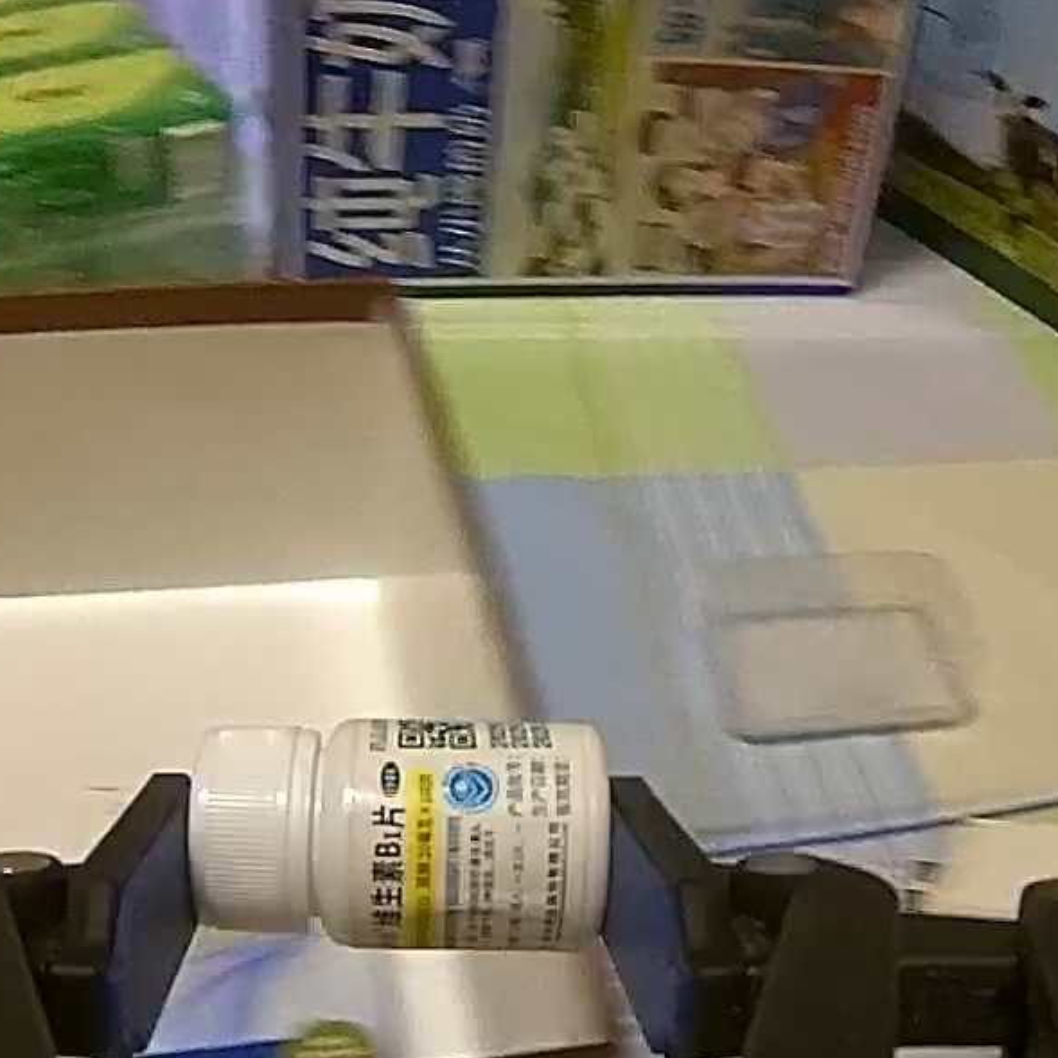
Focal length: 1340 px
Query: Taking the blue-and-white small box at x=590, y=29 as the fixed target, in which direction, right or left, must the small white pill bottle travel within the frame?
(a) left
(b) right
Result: (b) right
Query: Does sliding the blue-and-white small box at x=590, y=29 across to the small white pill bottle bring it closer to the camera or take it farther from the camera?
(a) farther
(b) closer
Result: (b) closer
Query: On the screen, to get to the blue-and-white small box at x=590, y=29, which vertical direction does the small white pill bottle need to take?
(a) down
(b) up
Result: (b) up
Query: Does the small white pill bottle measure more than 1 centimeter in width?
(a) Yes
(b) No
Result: (a) Yes
